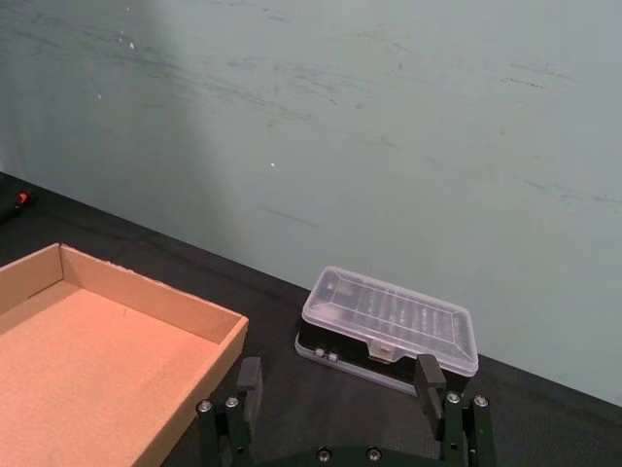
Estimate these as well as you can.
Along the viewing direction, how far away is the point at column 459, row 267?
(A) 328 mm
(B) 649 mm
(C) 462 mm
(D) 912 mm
B
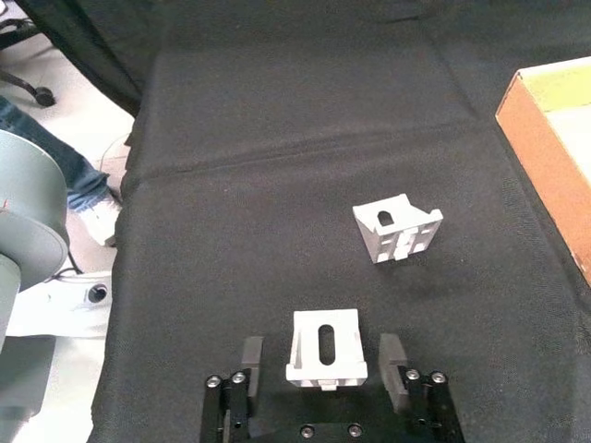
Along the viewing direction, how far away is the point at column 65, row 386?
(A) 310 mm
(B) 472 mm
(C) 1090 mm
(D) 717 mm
B
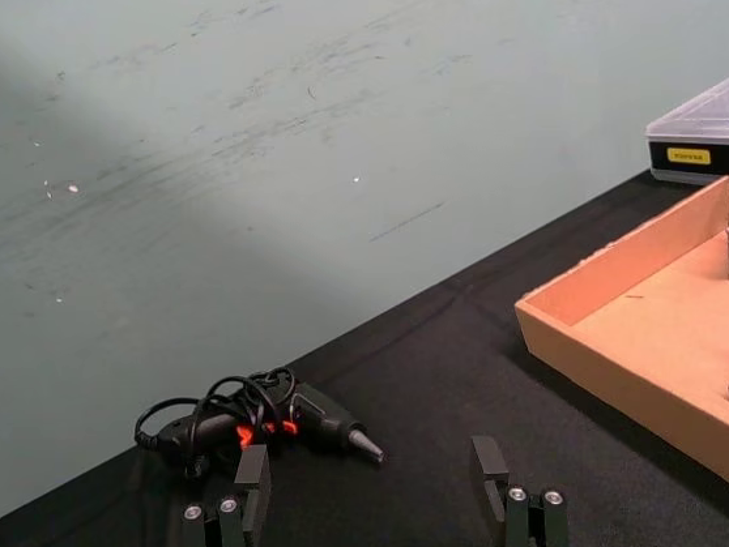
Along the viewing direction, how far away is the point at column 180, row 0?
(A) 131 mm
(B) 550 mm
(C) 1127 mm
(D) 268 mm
B
